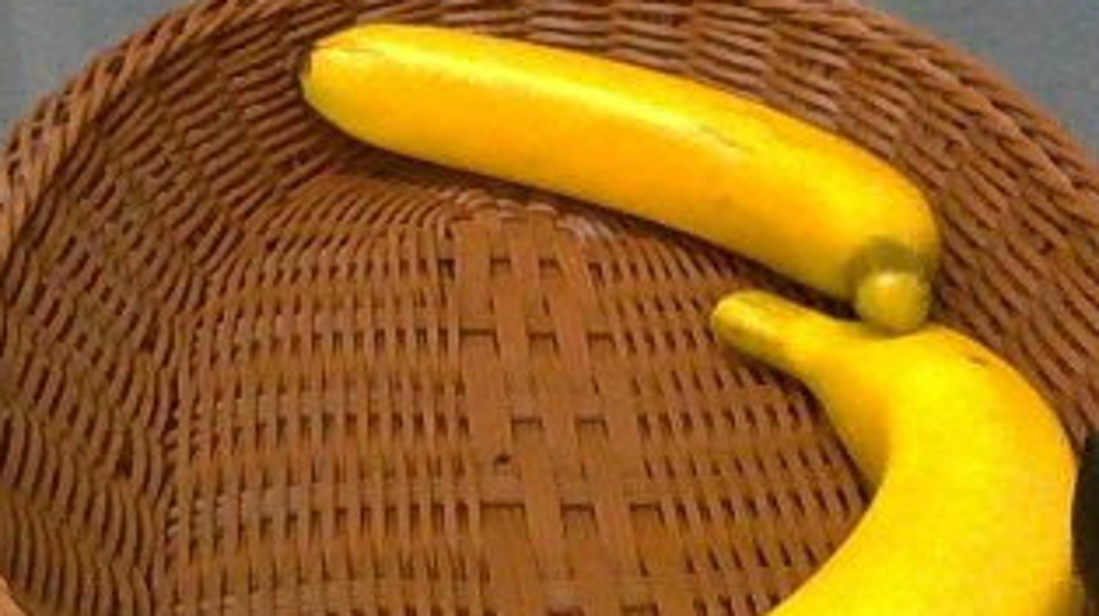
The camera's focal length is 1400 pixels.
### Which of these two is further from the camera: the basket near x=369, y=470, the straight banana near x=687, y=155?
the straight banana

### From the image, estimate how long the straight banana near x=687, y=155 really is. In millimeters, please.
Around 176 millimeters, longest side.

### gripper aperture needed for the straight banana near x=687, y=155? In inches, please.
My estimate is 1.6 inches.

